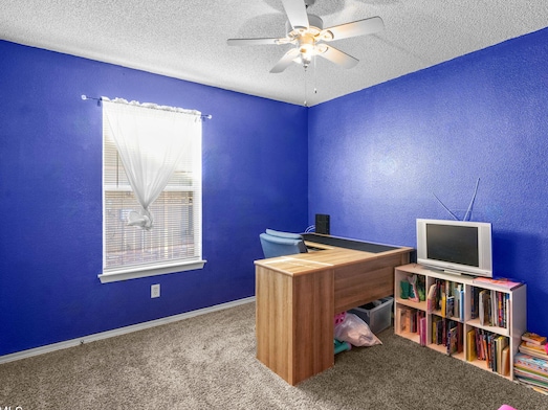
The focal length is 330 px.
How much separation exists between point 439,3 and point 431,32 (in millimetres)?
397

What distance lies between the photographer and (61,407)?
6.66ft

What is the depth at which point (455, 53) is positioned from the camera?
2785mm

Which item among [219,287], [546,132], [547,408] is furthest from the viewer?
[219,287]

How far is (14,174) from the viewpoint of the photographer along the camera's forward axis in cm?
262

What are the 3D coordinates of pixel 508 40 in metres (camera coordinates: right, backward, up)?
(1.83, -2.52, 1.29)

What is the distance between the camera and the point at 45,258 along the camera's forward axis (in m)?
2.75

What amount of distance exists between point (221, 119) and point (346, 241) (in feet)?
6.44

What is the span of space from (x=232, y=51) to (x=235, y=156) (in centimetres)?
127

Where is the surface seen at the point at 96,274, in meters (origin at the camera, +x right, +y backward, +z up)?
(-1.57, -2.98, -0.62)

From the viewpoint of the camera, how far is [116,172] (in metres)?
3.10

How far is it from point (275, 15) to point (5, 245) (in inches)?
103

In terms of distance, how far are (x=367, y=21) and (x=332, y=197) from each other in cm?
258

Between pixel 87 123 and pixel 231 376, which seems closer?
pixel 231 376

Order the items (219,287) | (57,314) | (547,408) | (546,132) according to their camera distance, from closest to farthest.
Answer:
(547,408) → (546,132) → (57,314) → (219,287)

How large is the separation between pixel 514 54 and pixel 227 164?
9.13ft

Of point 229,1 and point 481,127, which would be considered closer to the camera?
point 229,1

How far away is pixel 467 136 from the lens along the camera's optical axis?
2.81m

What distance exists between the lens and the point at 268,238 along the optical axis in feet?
9.58

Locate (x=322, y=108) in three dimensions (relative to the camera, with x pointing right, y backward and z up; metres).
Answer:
(0.63, -4.28, 1.26)

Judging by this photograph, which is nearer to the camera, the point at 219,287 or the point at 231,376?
the point at 231,376

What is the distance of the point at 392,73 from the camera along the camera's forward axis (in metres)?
3.26

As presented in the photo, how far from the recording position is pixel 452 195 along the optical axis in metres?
2.94
